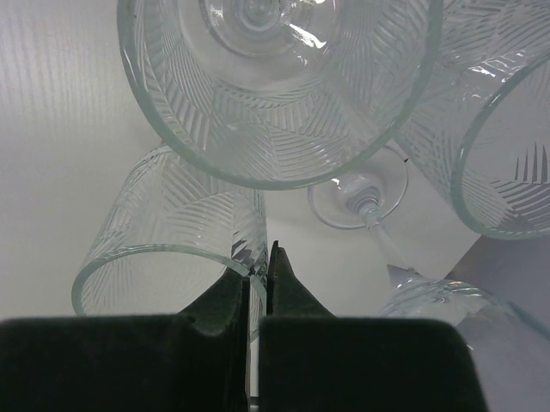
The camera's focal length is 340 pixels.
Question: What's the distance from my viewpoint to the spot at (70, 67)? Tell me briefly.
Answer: 17.0 centimeters.

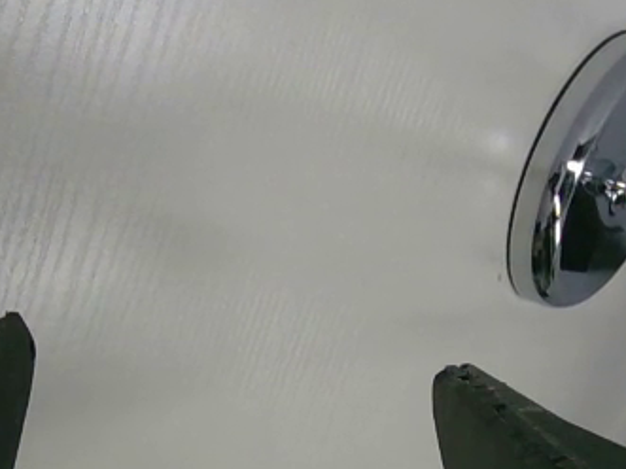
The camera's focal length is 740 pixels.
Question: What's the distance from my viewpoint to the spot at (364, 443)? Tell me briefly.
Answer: 34.0 centimeters.

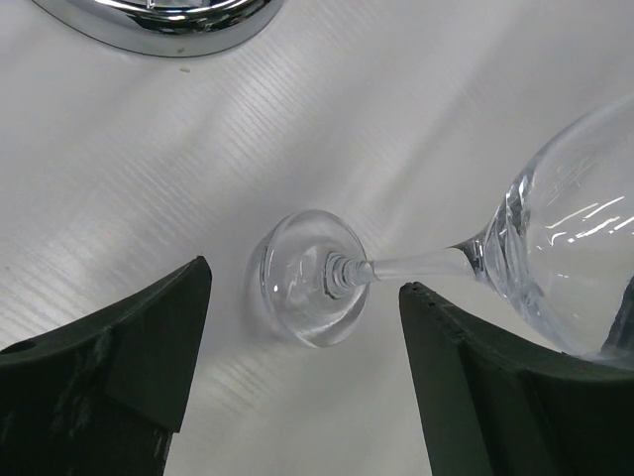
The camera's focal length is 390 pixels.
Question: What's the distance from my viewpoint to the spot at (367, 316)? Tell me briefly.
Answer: 22.0 centimeters.

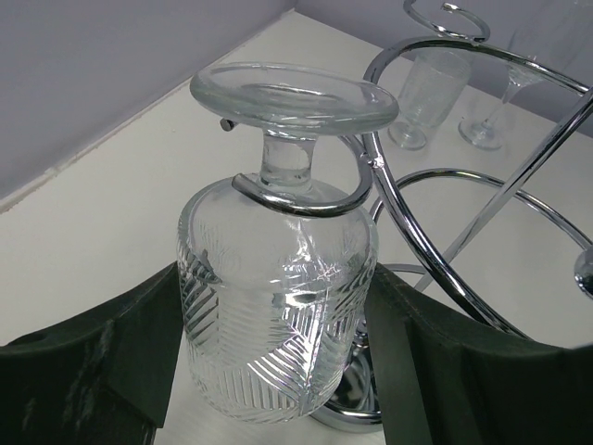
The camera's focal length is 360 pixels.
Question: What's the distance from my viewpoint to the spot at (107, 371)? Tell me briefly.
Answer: 7.7 centimeters.

